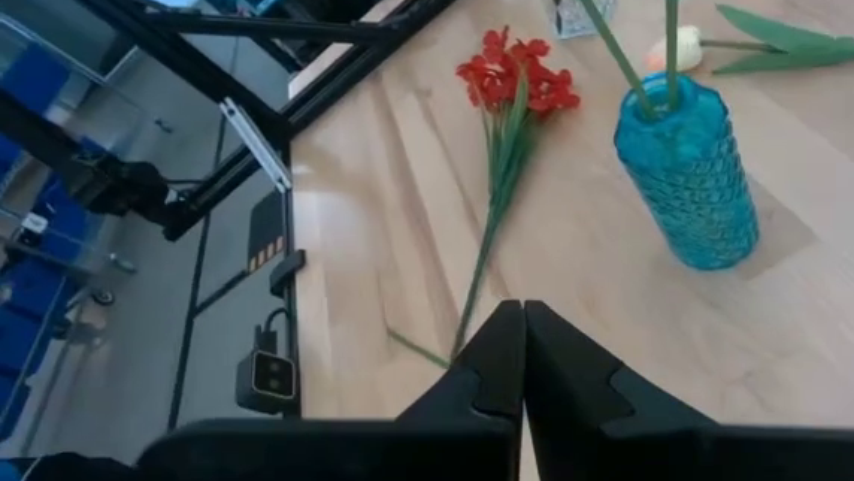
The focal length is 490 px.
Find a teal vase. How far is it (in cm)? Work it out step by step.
Location: (678, 154)
Edge pixels: (636, 186), (739, 157)
Apparent size = sqrt((739 - 636)**2 + (186 - 157)**2) = 107 px
Real size ~ 5.0 cm
Distance = focal length * real size / apparent size = 490 * 5.0 / 107 = 22.9 cm
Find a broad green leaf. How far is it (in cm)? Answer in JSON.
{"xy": [778, 35], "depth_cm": 34.5}
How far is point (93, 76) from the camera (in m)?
4.28
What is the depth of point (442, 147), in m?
0.53
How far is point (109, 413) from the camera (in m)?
2.49
